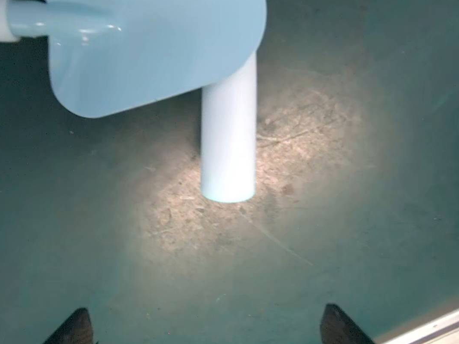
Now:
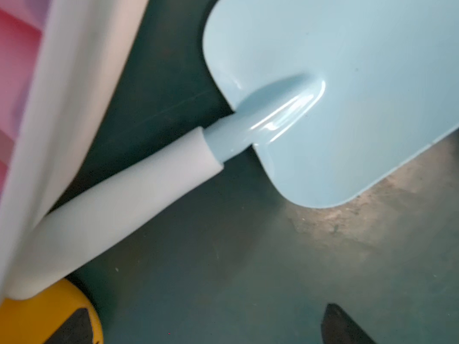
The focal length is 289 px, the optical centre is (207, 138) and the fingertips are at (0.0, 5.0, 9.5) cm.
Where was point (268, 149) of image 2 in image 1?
[59, 48]
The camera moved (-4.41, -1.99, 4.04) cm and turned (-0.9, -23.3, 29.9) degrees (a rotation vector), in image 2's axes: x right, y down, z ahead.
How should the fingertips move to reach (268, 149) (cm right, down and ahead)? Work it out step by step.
In image 1: (59, 48)
Lens distortion: small
With the camera's turn undone = (59, 48) rotated by (0.9, 23.3, -29.9) degrees = (161, 102)
Disparity in x = 161 - 268 = -107 px
Pixels from centre = 161 - 207 = -46 px
Depth = (focal length * move right - pixels from centre * move ahead) / disparity = (289 * (-4.41) - (-46) * 4.04) / (-107) = (-1274.49 - (-185.84)) / (-107) = -1088.65 / (-107) = 10.2 cm
Right of the camera = (x - centre x) * depth / focal length = (268 - 207) * 10.2 / 289 = 2.2 cm
Down from the camera = (y - centre y) * depth / focal length = (149 - 138) * 10.2 / 289 = 0.4 cm
Offset = (right, down, depth) - fingertips = (2.2, 0.4, 10.2) - (0.0, 5.0, 9.5) = (2.2, -4.6, 0.7) cm
Between the fingers? no
